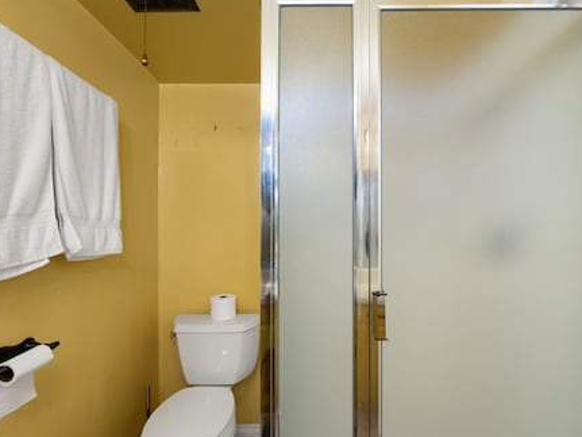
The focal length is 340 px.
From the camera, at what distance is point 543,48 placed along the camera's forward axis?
3.29 ft

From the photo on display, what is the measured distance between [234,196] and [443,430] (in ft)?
5.40

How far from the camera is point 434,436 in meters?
0.97

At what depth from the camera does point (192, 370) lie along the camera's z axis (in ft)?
6.01

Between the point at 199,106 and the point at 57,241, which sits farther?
the point at 199,106

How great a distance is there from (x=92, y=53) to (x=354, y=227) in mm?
1423

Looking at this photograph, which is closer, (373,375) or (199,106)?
(373,375)

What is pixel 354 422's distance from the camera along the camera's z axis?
3.21 ft

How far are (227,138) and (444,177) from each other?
1.52 metres

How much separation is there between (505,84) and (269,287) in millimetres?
937

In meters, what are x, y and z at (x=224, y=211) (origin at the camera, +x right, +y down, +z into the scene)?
(-0.41, -0.04, 2.17)

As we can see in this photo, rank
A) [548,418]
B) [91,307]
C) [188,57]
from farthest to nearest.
1. [188,57]
2. [91,307]
3. [548,418]

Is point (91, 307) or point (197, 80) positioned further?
point (197, 80)

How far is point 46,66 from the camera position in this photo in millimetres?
1193

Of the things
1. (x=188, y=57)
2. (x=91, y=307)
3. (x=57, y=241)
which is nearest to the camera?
(x=57, y=241)

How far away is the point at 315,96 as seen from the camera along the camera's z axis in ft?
3.41

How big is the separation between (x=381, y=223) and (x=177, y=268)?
1.57 m

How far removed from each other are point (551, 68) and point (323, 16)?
71cm

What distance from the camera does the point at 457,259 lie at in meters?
0.99

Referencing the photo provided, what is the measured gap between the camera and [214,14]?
1.52 m

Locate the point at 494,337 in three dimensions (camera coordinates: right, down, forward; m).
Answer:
(0.62, 0.36, 0.97)

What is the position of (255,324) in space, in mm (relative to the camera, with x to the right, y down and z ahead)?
(-192, 602, 1897)

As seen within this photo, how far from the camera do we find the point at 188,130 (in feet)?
7.25
